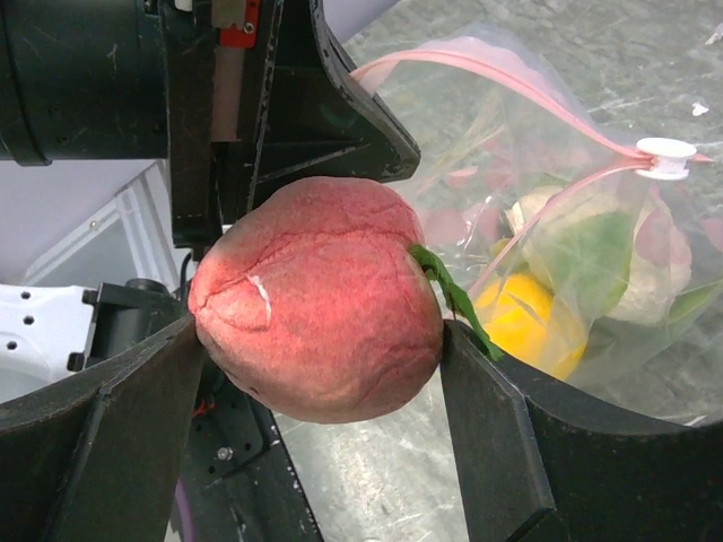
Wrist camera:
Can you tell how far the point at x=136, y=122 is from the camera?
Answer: 122 mm
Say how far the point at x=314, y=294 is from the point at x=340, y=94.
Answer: 67 mm
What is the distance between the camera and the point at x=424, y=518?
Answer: 357 mm
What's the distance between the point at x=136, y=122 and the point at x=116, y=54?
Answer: 17 mm
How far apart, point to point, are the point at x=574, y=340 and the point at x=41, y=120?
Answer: 295 mm
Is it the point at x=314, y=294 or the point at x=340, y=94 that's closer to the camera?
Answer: The point at x=314, y=294
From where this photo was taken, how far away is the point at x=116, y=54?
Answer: 111 mm
